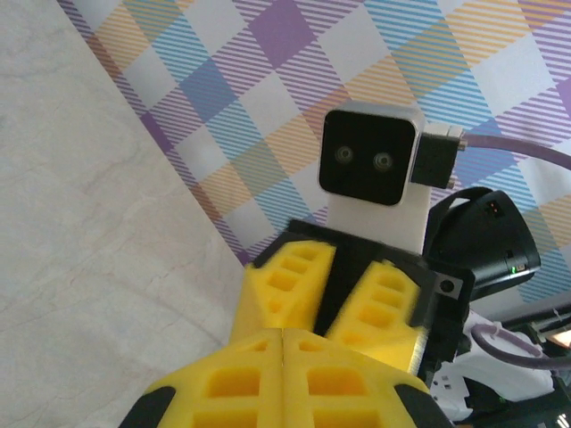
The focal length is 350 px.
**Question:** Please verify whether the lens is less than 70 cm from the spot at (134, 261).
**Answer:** yep

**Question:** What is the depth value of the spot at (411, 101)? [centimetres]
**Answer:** It's roughly 58.1 cm from the lens.

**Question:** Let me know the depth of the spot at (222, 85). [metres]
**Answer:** 0.653 m.

